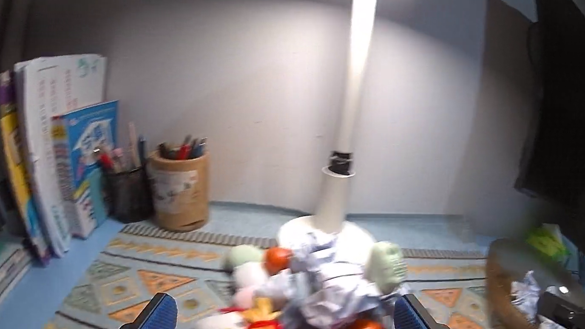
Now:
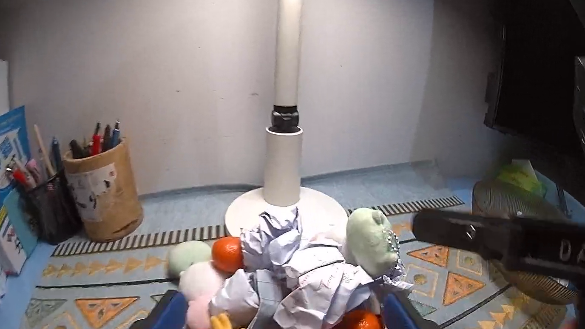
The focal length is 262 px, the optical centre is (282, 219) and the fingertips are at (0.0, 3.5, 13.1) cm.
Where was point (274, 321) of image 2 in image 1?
[300, 311]
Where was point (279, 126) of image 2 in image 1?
[334, 168]
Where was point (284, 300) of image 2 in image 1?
[311, 297]
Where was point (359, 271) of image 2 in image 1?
[372, 286]
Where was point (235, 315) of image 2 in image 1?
[274, 300]
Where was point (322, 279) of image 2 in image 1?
[341, 284]
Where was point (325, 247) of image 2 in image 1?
[351, 264]
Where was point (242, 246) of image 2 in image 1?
[289, 254]
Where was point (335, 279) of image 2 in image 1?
[351, 286]
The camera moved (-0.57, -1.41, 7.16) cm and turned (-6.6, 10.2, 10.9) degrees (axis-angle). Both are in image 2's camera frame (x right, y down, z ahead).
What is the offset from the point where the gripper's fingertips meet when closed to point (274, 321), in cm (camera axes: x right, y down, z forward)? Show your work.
Same point in image 1: (300, 311)
Lens distortion: small
Without the rotation = (300, 311) rotated by (6.6, -10.2, -10.9) degrees = (267, 278)
Disparity in y = 278 − 321 = -43 px
Pixels from centre = 278 − 219 = 59 px
Depth = (focal length × move down − pixels from centre × move ahead) ÷ disparity = (262 × (-1.41) − 59 × 7.16) ÷ (-43) = (-369.42 − 422.44) ÷ (-43) = -791.86 ÷ (-43) = 18.4 cm
Right of the camera ≈ -0.6 cm
Down from the camera ≈ 7.5 cm
From the fingertips = (right, down, depth) − fingertips = (-0.6, 7.5, 18.4) − (0.0, 3.5, 13.1) = (-0.6, 4.0, 5.3) cm
Would the fingertips close on that exact spot? no
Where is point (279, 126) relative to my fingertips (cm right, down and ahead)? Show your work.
Same point in image 1: (334, 168)
Lens distortion: small
Without the rotation = (334, 168) rotated by (6.6, -10.2, -10.9) degrees = (274, 132)
Disparity in y = 132 − 126 = 6 px, too small to triangulate
Depth by eye ≈ 30.1 cm
Right of the camera ≈ -0.5 cm
Down from the camera ≈ -11.2 cm
From the fingertips = (right, down, depth) − fingertips = (-0.5, -11.2, 30.1) − (0.0, 3.5, 13.1) = (-0.5, -14.7, 17.0) cm
Would the fingertips close on that exact spot? no
